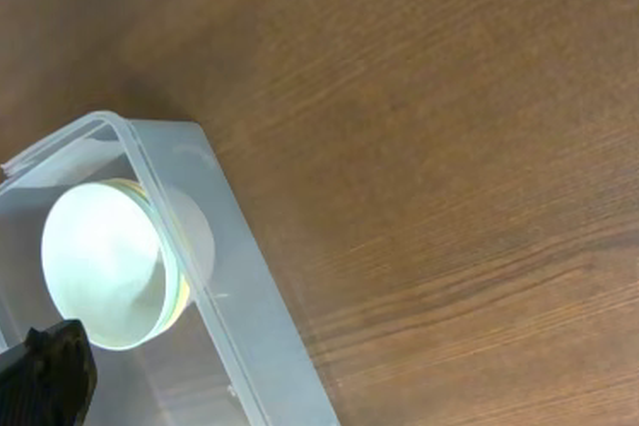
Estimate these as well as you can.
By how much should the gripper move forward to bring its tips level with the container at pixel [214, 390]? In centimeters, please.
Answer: 25.9 centimeters
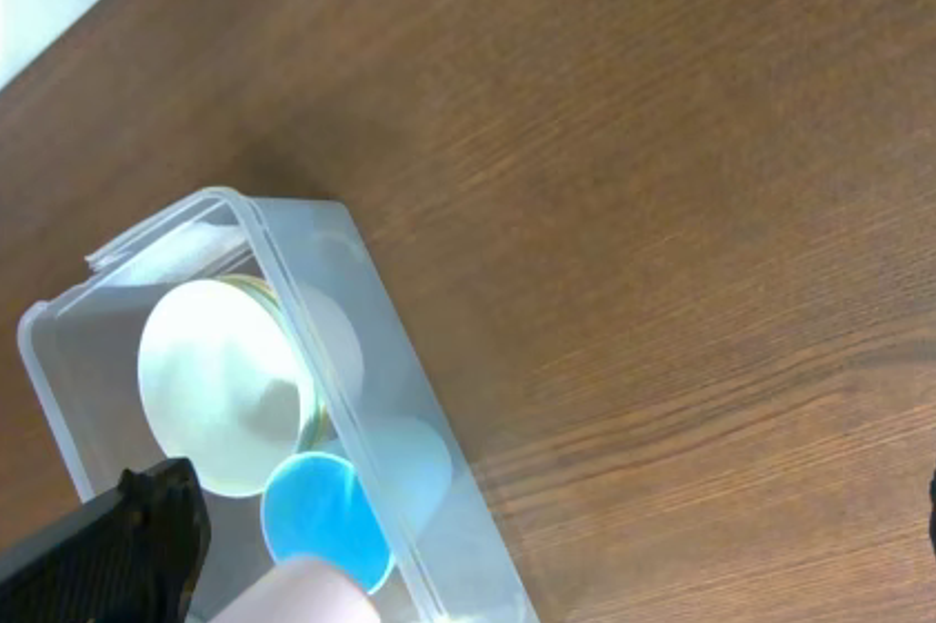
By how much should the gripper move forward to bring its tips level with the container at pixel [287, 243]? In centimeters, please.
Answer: 25.4 centimeters
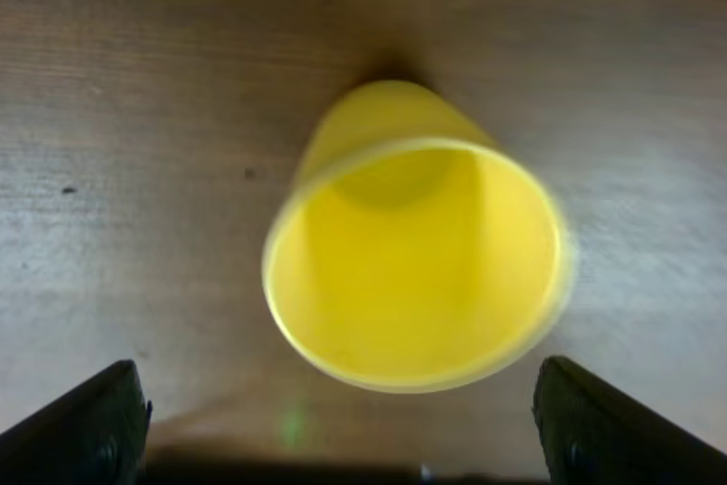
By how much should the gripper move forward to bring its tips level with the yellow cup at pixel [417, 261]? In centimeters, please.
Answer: 8.4 centimeters
